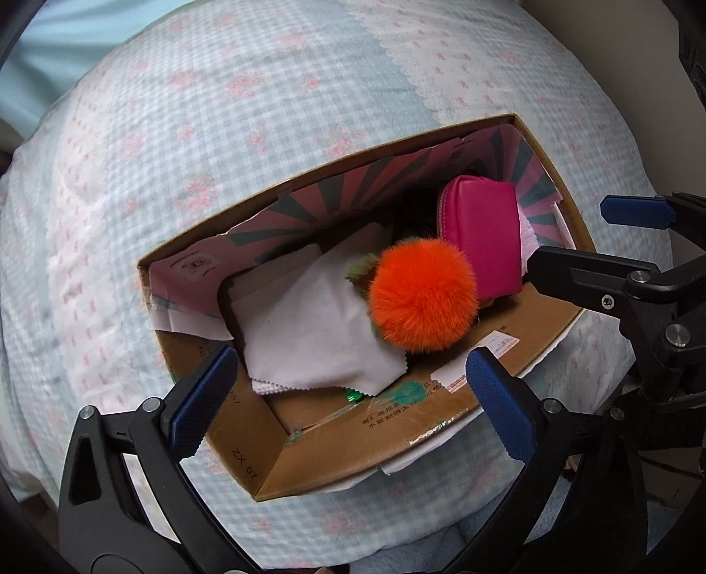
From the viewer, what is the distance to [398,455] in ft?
0.44

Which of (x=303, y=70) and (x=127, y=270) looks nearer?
(x=127, y=270)

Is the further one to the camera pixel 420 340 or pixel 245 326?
pixel 245 326

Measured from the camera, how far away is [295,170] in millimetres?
258

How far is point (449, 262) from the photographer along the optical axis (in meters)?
0.17

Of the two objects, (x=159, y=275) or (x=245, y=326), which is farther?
(x=245, y=326)

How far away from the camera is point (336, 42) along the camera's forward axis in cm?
28.1

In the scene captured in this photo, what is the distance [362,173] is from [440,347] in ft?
0.41

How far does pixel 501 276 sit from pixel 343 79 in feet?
0.93

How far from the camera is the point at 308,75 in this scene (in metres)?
0.27

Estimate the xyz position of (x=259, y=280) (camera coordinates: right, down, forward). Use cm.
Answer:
(-8.0, 0.9, 22.1)

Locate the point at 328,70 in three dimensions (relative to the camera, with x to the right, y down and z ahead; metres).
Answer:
(-0.031, -0.252, 0.275)

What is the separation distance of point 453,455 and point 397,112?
1.270 ft

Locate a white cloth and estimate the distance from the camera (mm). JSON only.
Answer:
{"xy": [309, 327], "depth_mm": 199}

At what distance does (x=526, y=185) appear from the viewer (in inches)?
8.09

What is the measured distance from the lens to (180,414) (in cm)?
6.4

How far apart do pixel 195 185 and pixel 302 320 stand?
190 millimetres

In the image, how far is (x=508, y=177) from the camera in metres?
0.22
